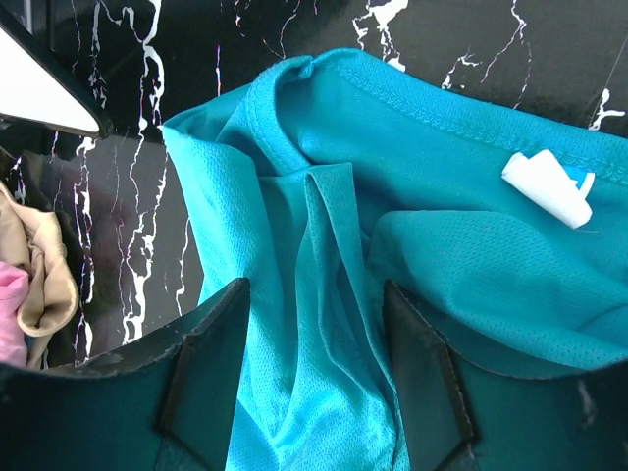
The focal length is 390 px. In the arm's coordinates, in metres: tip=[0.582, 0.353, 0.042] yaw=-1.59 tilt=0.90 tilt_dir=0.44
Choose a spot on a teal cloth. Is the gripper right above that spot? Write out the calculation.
Teal cloth: at (339, 176)
Where the gripper would land: (313, 289)
Gap right in the picture ≈ 0.015 m
Gap up in the picture ≈ 0.042 m
Picture right, in the arm's axes = (cos(yaw), sin(yaw)) = (cos(-1.59), sin(-1.59)) = (-0.019, -1.000)
Picture up, in the arm's axes = (-sin(yaw), cos(yaw)) = (1.000, -0.019)
Move = gap right × picture right + gap up × picture up = 0.015 × (-0.019, -1.000) + 0.042 × (1.000, -0.019) = (0.042, -0.016) m
Goal = tip + move = (0.582, 0.353) + (0.042, -0.016) = (0.624, 0.337) m
Length of the move = √(0.042² + (-0.016)²) = 0.045 m
Lined up (within 0.02 m)? 0.045 ≥ 0.02, so no
